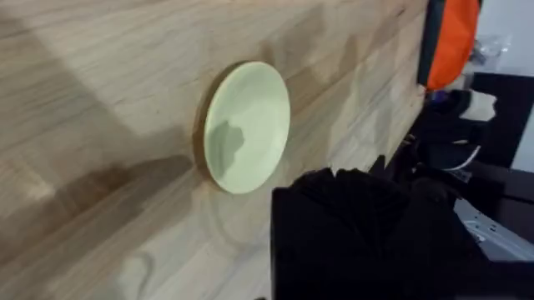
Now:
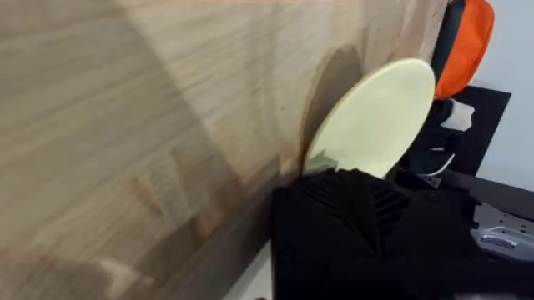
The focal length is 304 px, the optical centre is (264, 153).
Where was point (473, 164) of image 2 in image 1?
[506, 156]
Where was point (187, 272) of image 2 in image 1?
[78, 229]
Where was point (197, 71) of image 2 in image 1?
[53, 96]
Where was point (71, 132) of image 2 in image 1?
out of view
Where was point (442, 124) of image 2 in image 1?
[461, 116]
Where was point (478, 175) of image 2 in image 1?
[514, 167]
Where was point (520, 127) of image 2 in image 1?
out of view
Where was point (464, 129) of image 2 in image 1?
[487, 119]
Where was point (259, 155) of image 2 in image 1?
[140, 149]
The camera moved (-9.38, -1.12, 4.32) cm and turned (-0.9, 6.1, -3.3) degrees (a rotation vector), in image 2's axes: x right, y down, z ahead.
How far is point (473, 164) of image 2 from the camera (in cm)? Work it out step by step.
Match in image 1: (506, 156)
Lens distortion: small
Corrected for the turn = (506, 156) rotated by (0.9, -6.1, 3.3) degrees = (457, 163)
Parallax in x = 457 - 473 = -16 px
Pixels from centre = 457 - 264 = 193 px
Depth = (focal length * move right - pixels from centre * move ahead) / parallax = (304 * (-9.38) - 193 * 4.32) / (-16) = (-2851.52 - 833.76) / (-16) = -3685.28 / (-16) = 230.3 cm
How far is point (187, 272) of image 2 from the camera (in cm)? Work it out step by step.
Match in image 1: (78, 229)
Lens distortion: small
Corrected for the turn = (78, 229) rotated by (0.9, -6.1, 3.3) degrees = (27, 217)
Parallax in x = 27 - 187 = -160 px
Pixels from centre = 27 - 264 = -237 px
Depth = (focal length * move right - pixels from centre * move ahead) / parallax = (304 * (-9.38) - (-237) * 4.32) / (-160) = (-2851.52 - (-1023.84)) / (-160) = -1827.68 / (-160) = 11.4 cm
